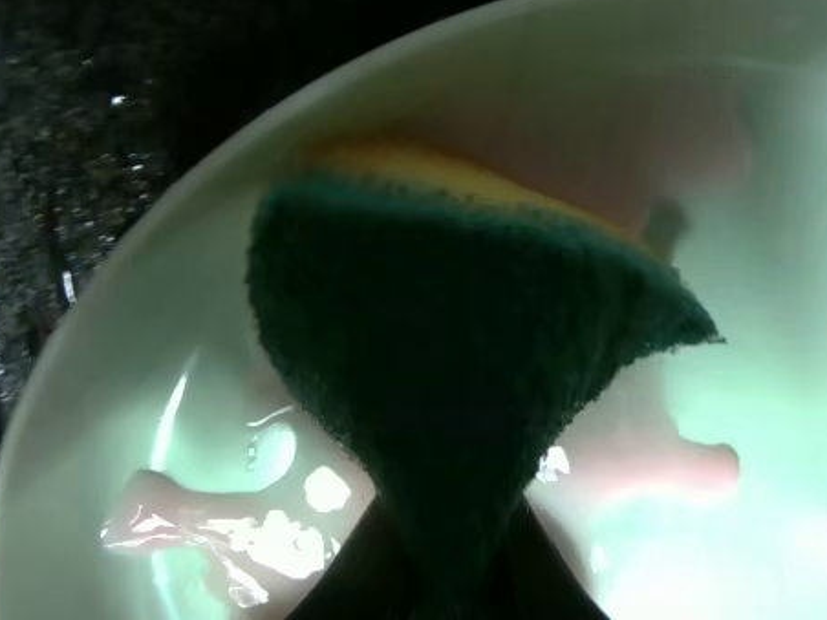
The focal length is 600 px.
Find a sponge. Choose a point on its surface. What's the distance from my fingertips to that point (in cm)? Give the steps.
Where the fingertips would meet: pixel (443, 502), depth ≈ 9.5 cm
Sponge: pixel (458, 302), depth ≈ 7.0 cm
Ahead = object depth - fingertip depth = 7.0 - 9.5 = -2.5 cm
Right of the fingertips ≈ 0.2 cm
Down from the fingertips ≈ -3.3 cm
Straight-line distance = √(ahead² + right² + down²) = √((-2.5)² + 0.2² + (-3.3)²) = 4.1 cm
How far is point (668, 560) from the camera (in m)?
0.114
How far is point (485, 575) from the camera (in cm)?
7.0
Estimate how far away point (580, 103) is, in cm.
7.9
